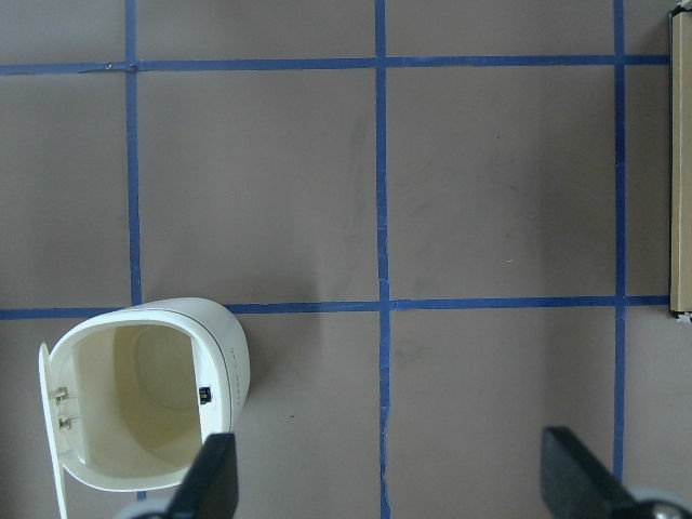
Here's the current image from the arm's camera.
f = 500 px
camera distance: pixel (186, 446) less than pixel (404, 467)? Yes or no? yes
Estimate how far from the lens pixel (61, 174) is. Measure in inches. 18.8 in
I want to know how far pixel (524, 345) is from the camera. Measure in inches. 19.5 in
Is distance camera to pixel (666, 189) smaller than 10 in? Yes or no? no
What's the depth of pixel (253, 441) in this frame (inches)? 19.5 in
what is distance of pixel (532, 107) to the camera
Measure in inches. 19.0 in
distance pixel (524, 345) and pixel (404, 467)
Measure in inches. 6.7 in
